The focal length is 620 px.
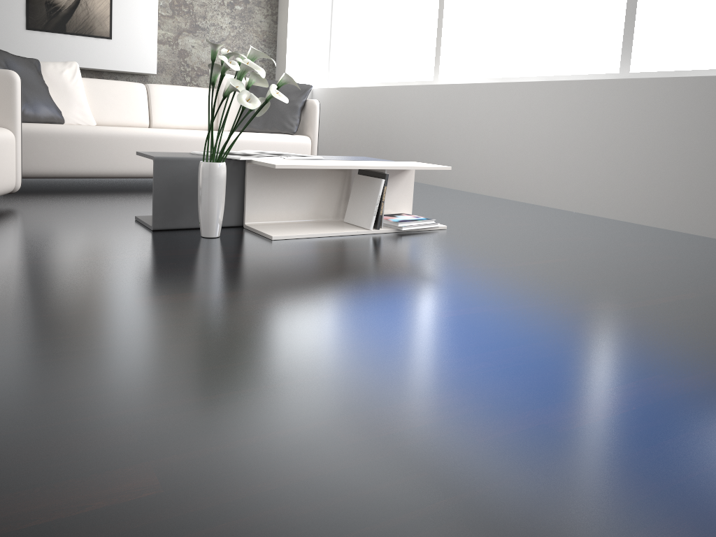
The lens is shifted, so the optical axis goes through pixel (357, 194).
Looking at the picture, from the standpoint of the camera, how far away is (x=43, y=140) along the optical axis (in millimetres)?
3670

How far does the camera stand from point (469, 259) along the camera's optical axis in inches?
95.4

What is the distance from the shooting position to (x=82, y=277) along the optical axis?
183cm

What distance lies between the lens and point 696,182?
3.41 meters

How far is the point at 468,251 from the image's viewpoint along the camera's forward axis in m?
2.57

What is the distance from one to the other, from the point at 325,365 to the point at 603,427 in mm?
542

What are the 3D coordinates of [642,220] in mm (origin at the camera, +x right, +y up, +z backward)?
(1704, -155, -3681)

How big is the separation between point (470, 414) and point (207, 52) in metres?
6.36

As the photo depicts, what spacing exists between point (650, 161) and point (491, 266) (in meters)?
1.87

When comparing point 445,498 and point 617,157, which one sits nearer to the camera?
point 445,498

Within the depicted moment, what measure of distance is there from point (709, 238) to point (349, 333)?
2656mm

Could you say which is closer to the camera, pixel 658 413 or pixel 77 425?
pixel 77 425

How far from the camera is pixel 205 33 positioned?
6.82 meters

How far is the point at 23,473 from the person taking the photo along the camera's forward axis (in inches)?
33.5

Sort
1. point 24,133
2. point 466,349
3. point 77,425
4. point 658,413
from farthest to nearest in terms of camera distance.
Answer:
point 24,133 > point 466,349 > point 658,413 > point 77,425

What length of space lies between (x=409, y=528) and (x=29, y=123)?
11.9ft

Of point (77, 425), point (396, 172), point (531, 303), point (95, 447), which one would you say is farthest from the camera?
point (396, 172)

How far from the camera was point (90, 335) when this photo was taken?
1.37 meters

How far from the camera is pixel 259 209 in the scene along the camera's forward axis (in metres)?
2.82

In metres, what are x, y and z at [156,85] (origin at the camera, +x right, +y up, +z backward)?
(-1.53, 0.83, -4.67)

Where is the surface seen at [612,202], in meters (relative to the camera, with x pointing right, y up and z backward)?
(1.60, -0.05, -3.85)

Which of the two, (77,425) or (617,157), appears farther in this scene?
(617,157)

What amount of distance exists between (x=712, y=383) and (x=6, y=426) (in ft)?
4.45
